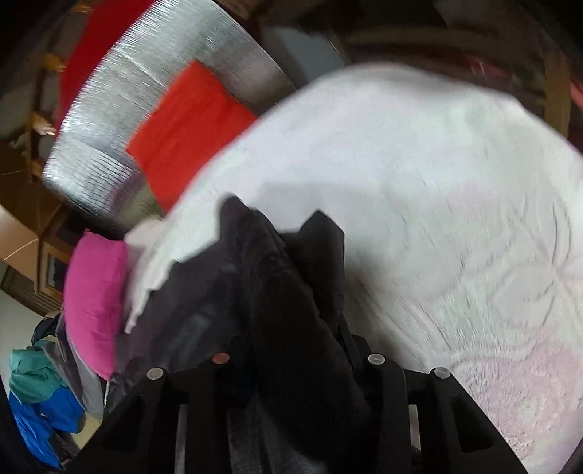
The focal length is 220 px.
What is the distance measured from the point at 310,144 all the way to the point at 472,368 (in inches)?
11.34

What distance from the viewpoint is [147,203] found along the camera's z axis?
2.694 ft

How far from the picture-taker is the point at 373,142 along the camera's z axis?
204 mm

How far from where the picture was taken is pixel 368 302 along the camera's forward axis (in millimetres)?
146

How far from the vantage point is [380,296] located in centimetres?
14.3

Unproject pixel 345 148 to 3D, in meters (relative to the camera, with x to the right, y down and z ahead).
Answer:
(0.056, -0.119, 0.223)

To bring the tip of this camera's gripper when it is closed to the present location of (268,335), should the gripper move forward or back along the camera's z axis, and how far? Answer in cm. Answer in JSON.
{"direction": "back", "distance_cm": 2.9}

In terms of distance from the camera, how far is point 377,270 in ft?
0.50

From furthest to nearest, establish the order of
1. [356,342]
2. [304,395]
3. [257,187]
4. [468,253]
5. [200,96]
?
[200,96], [257,187], [468,253], [356,342], [304,395]

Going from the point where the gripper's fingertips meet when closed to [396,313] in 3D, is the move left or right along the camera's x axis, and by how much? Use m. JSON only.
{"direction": "right", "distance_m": 0.064}

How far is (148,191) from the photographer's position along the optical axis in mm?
787

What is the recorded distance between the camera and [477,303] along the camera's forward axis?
0.329 feet

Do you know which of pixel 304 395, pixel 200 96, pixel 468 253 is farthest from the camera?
pixel 200 96

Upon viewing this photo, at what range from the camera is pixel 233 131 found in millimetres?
514

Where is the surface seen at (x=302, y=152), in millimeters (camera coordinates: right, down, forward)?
(10, -135, 268)

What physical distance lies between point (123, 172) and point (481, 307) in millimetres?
1064

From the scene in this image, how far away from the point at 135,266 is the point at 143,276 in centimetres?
4.6

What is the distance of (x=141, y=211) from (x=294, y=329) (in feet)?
3.43

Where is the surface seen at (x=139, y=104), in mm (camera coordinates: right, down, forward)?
(-554, -541, 511)

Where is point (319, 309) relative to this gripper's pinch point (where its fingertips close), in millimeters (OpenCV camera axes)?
(11, -10, -19)

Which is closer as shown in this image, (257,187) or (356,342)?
(356,342)

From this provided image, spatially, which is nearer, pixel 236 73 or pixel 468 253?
pixel 468 253

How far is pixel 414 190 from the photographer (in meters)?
0.16

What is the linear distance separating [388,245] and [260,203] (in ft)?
0.56

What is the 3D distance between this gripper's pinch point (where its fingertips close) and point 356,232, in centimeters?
8.8

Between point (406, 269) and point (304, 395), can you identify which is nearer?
point (304, 395)
